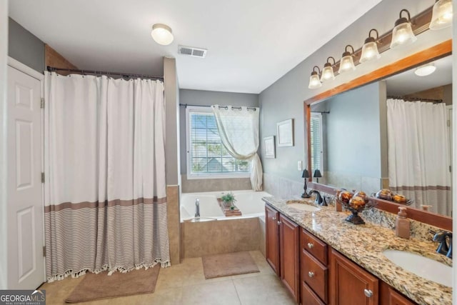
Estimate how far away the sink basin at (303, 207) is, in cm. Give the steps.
Endpoints: (287, 204), (319, 209)
Actual size ≈ 35.2 cm
Size in pixels = √((319 − 287)² + (209 − 204)²) = 32 px
Focal length ≈ 190 px
Depth = focal length × actual size ÷ size in pixels = 190 × 35.2 ÷ 32 = 209.0 cm
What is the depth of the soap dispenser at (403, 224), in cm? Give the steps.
Endpoints: (402, 206), (402, 238)
Actual size ≈ 20.1 cm
Size in pixels = 238 − 206 = 32 px
Depth = focal length × actual size ÷ size in pixels = 190 × 20.1 ÷ 32 = 119.3 cm
